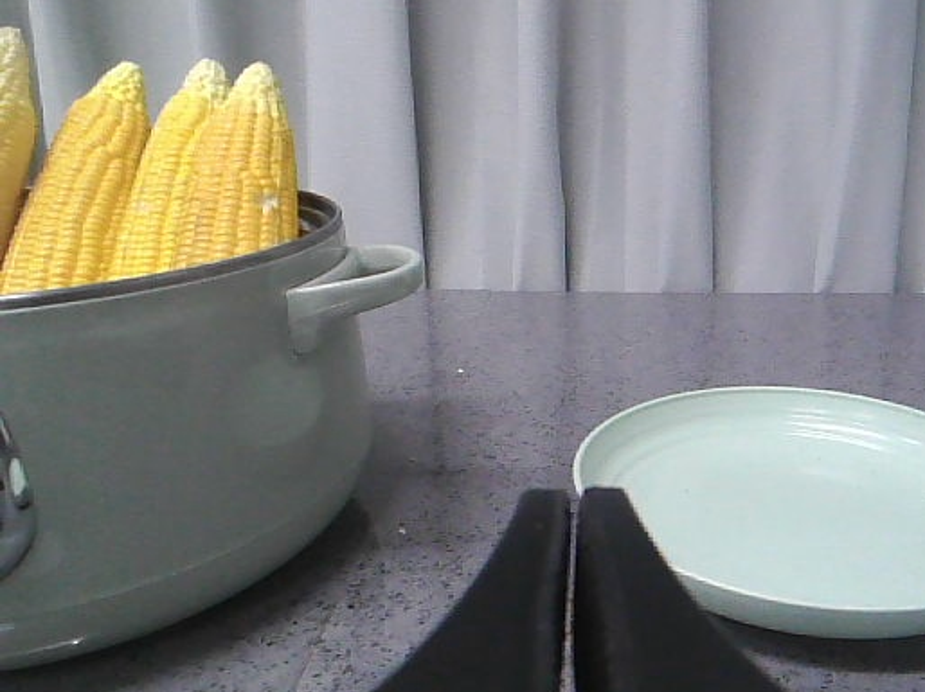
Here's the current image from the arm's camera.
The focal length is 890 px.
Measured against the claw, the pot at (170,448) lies left.
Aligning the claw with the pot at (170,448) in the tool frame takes 12.8 centimeters left and 6.6 centimeters down.
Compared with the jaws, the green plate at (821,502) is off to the right.
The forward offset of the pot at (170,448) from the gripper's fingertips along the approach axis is 15.5 centimeters.
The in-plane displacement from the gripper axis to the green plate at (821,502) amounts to 11.4 centimeters right and 14.7 centimeters down.
